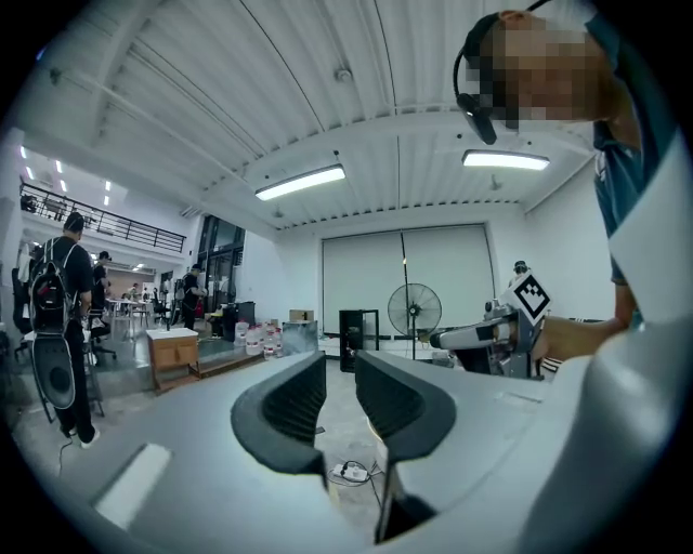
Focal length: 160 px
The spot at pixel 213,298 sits 451.2 centimeters from the camera.
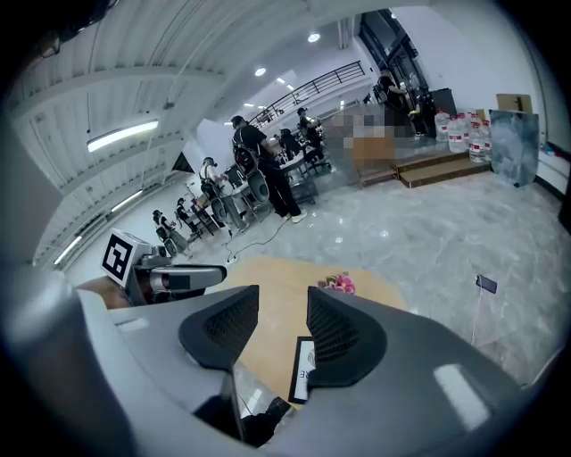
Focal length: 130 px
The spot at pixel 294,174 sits 278.7 centimeters from the camera.
